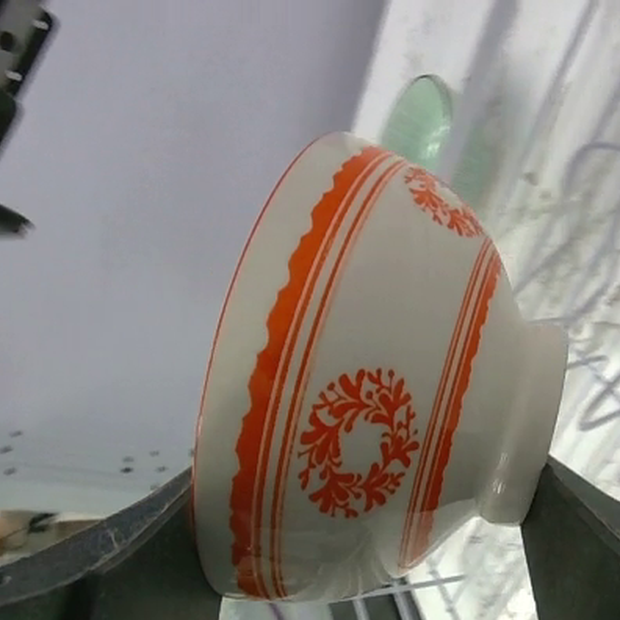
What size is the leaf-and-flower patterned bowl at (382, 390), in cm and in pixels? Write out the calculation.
Real span ≈ 8.9 cm
Edges: (334, 598), (432, 176)
Apparent span = √((432 - 334)² + (598 - 176)²) = 433 px
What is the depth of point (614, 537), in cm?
8.9
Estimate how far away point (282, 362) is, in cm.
9.9
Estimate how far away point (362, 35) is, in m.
0.683
